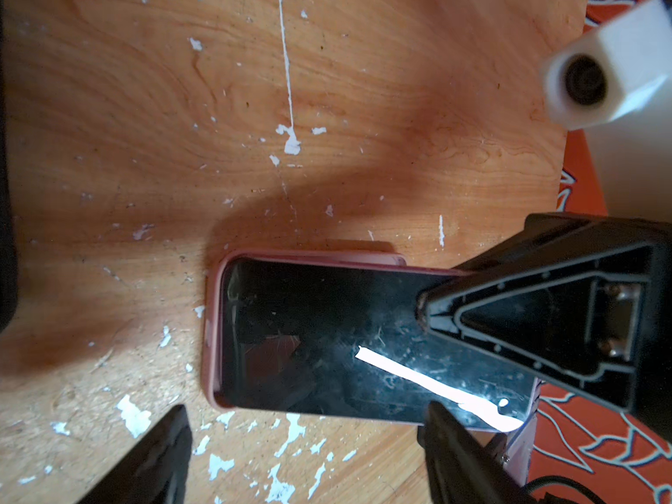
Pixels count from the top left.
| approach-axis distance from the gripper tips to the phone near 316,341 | 4.0cm. |
